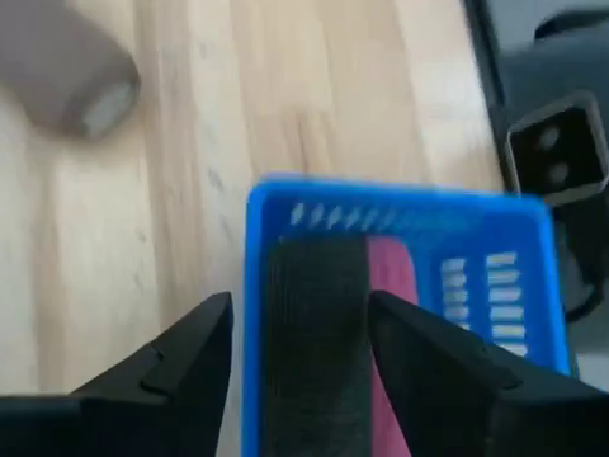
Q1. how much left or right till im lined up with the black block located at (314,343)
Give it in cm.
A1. 0.4 cm to the right.

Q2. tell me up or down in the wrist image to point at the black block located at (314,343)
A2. Down.

